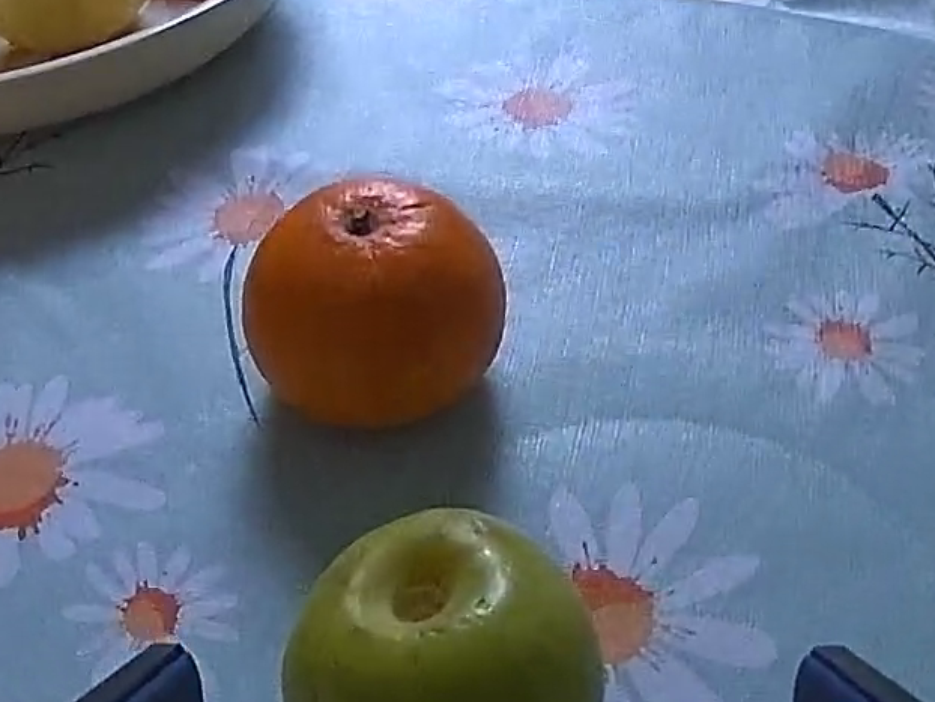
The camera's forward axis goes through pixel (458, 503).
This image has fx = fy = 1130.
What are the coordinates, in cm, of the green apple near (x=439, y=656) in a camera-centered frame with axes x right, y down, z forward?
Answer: (-0.7, 3.8, 15.9)
